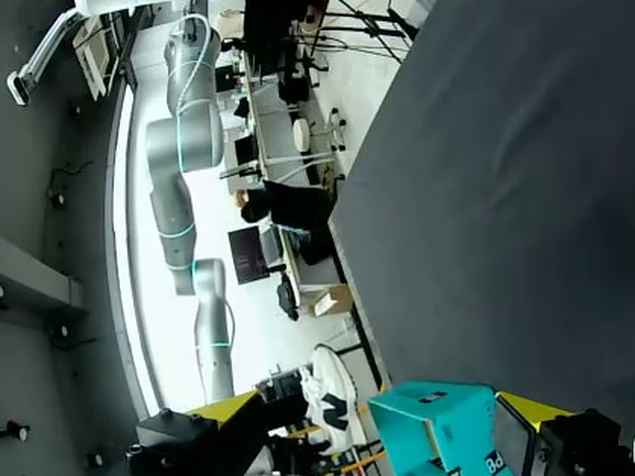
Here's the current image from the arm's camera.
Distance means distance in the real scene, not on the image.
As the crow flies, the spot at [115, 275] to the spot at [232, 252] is 135.1cm.
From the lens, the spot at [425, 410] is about 54.1cm away.
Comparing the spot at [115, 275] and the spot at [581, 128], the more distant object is the spot at [115, 275].
